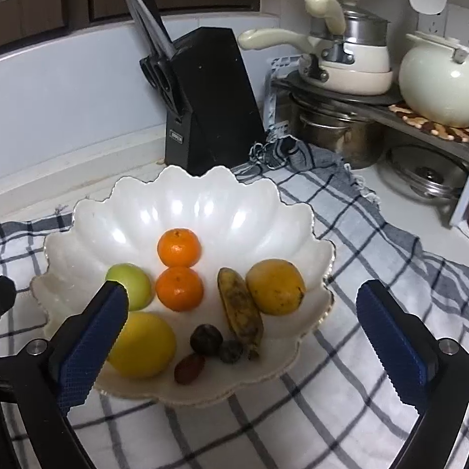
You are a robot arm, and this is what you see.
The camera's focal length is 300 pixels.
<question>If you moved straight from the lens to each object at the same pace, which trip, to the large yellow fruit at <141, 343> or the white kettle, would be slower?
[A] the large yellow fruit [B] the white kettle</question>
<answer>B</answer>
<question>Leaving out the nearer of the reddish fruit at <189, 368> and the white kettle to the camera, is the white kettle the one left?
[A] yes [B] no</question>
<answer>A</answer>
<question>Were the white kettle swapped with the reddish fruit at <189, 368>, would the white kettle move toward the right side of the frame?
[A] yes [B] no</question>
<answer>B</answer>
